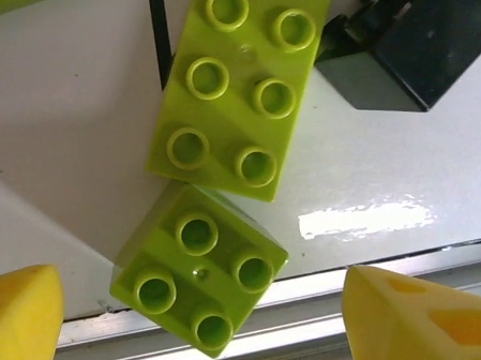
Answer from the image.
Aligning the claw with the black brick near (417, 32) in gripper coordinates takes 4.6 cm to the right and 5.1 cm up.
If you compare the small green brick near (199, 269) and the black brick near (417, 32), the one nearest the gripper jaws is the small green brick.
